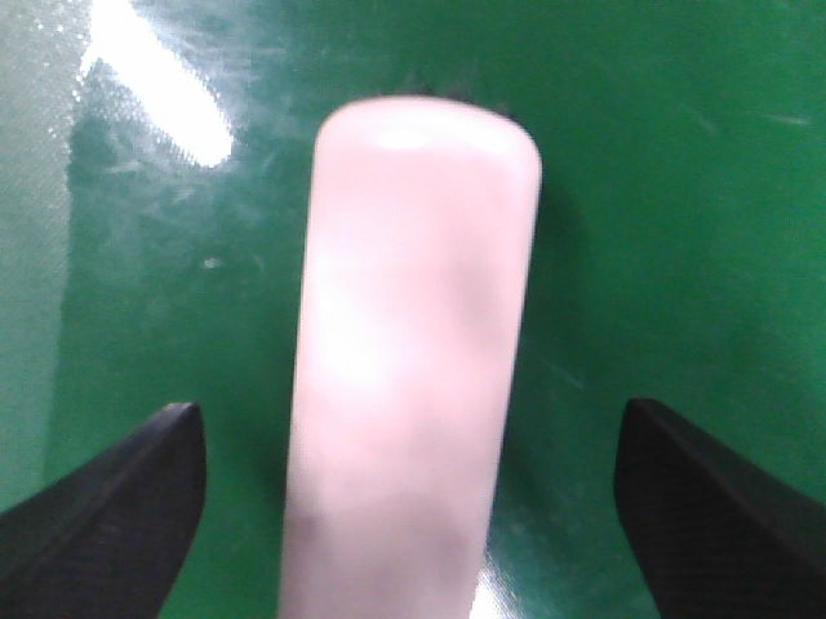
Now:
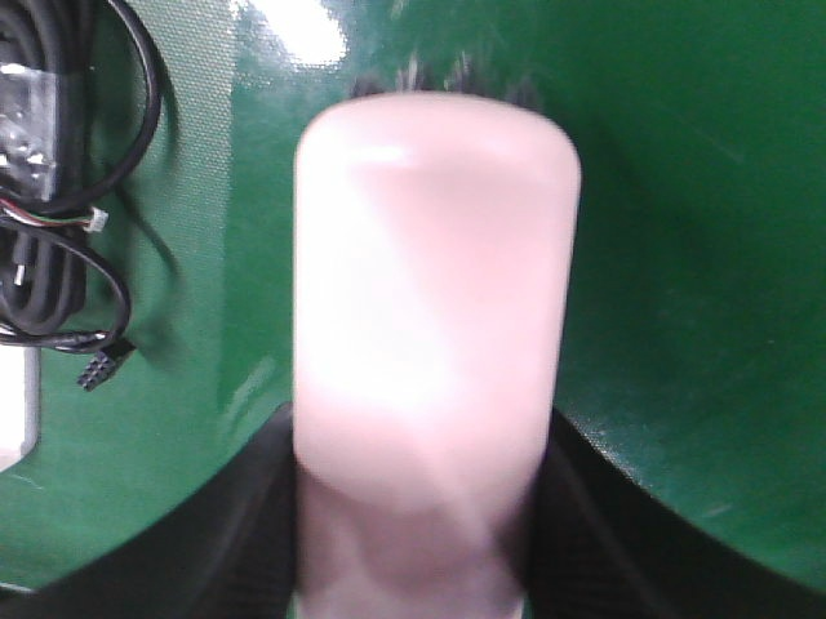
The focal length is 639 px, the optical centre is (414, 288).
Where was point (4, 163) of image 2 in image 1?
out of view
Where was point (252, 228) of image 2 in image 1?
[81, 441]
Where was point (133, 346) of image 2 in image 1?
out of view
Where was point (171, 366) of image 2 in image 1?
out of view
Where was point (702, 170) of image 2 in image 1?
[541, 390]
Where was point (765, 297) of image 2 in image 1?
[605, 506]
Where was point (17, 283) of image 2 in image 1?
out of view
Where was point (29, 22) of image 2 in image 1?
out of view
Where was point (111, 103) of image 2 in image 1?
out of view
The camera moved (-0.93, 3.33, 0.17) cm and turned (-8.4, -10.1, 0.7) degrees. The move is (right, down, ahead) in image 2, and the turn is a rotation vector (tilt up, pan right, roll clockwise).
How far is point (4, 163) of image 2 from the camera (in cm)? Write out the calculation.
In image 1: out of view, so can't triangulate
Depth ≈ 17.4 cm
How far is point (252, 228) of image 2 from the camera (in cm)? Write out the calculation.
In image 1: (81, 441)
Lens distortion: small
With the camera's turn undone = (81, 441) rotated by (8.4, 10.1, -0.7) degrees = (220, 340)
Shift in y = 340 - 228 = 112 px
Pixels from centre = 340 - 288 = 52 px
Depth = (focal length · move down - pixels from centre · move ahead) / shift = (639 · 3.33 - 52 · 0.17) / 112 = (2127.87 - 8.84) / 112 = 2119.03 / 112 = 18.9 cm
